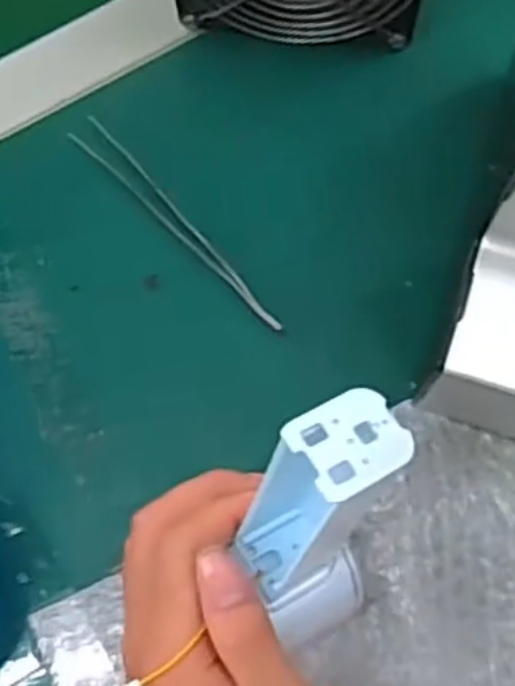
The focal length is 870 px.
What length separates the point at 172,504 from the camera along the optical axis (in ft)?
1.04

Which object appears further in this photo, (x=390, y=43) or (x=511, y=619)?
(x=390, y=43)

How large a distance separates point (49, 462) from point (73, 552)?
4.1 cm

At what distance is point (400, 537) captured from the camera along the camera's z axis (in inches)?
14.36

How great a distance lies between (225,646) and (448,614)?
0.11 metres

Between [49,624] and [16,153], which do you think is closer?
[49,624]

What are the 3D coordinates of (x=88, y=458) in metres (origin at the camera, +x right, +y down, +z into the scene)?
(-0.076, 0.052, 0.390)

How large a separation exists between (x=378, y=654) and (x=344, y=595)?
4.5cm

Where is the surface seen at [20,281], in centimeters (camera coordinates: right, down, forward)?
(-11.3, -3.0, 41.4)

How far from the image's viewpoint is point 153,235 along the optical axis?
412 mm

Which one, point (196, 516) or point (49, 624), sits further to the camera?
point (49, 624)

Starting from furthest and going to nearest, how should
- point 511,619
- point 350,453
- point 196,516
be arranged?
point 511,619
point 196,516
point 350,453

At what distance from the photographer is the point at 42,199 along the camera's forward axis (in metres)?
0.42

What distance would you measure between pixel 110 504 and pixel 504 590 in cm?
17.2

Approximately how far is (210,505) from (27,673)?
126 millimetres

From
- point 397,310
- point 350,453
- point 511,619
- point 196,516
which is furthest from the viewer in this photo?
point 397,310

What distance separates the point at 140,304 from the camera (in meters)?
0.41

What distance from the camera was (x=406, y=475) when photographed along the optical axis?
37.4 centimetres

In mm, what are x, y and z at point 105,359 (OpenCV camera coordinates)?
(-70, 7, 401)

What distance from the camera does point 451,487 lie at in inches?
14.78

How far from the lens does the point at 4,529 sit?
1.256 feet

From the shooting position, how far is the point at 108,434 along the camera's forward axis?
39.4 cm

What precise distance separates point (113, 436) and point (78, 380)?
1.24 inches
